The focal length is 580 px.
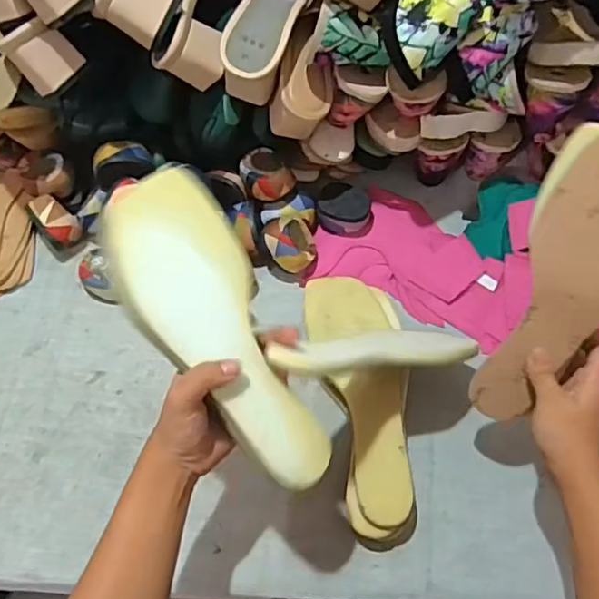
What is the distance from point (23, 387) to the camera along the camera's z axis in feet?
2.036

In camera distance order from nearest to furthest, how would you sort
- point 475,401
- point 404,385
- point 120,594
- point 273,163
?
point 120,594
point 475,401
point 404,385
point 273,163

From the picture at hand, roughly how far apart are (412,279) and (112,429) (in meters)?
0.355

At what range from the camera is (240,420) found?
1.347ft

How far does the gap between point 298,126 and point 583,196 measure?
295mm

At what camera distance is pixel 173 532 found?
40.6cm

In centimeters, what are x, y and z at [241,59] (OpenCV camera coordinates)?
(-5.3, -22.1, 53.5)

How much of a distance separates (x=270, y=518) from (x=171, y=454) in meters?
0.189

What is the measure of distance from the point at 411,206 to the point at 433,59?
20.8cm

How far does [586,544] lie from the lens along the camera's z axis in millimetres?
391

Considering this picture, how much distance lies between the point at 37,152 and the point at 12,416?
29.9 cm

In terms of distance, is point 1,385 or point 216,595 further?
point 1,385

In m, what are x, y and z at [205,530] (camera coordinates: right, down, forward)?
(-0.087, 0.216, 0.550)

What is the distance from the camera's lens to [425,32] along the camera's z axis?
19.29 inches

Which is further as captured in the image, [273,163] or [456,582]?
[273,163]

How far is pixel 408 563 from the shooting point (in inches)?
20.68

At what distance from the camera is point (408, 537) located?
0.536 metres

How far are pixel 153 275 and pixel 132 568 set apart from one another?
190 millimetres

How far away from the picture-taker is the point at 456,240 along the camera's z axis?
2.150 feet

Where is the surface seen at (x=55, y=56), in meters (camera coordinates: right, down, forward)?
(-0.227, -0.227, 0.549)

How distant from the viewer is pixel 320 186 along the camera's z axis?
0.693 metres

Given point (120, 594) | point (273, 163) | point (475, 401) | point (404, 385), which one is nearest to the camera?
point (120, 594)

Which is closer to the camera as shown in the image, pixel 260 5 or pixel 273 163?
pixel 260 5
